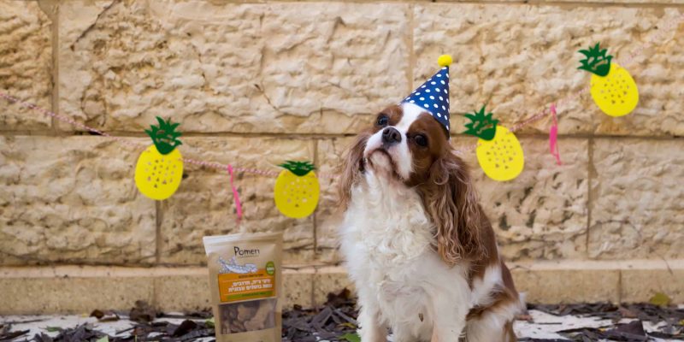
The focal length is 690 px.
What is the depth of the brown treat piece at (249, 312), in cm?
314.1
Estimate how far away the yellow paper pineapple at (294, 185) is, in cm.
383.8
